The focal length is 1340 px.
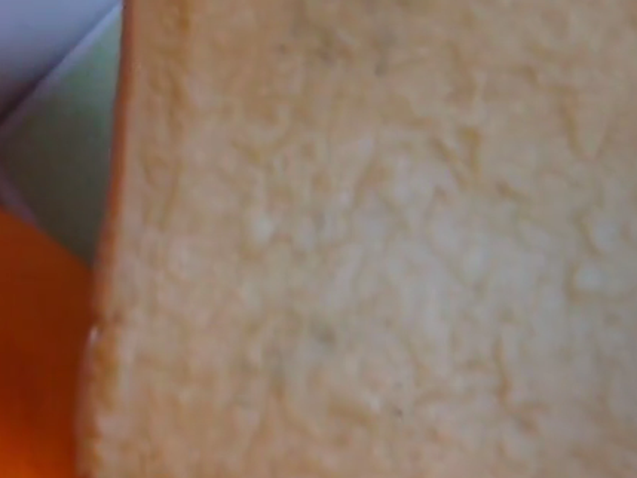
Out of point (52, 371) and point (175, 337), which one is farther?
point (52, 371)

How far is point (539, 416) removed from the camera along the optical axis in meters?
0.112

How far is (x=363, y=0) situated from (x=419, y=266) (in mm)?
23

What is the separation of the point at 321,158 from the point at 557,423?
31 millimetres

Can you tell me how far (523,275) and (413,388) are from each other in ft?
0.045

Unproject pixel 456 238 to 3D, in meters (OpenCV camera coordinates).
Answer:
(0.012, 0.000, 0.114)

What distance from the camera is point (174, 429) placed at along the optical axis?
12.5 centimetres

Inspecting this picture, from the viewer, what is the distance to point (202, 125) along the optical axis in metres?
0.123

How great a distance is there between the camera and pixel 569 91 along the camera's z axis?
0.110 m

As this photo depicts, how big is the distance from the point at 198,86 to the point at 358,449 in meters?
0.035

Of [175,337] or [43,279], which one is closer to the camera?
[175,337]

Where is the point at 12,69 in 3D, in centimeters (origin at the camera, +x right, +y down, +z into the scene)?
(-4.4, -2.5, 21.0)

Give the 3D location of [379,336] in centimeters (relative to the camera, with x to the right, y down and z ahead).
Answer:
(0.5, 0.8, 11.6)

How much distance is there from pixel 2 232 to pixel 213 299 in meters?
0.062

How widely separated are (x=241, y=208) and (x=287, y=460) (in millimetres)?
23

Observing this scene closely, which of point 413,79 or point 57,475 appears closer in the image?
point 413,79

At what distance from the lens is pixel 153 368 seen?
0.126 m

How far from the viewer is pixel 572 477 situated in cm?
11.1

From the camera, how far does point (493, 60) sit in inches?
4.41

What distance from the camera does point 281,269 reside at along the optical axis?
4.71 inches

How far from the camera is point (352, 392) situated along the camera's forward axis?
0.385 feet
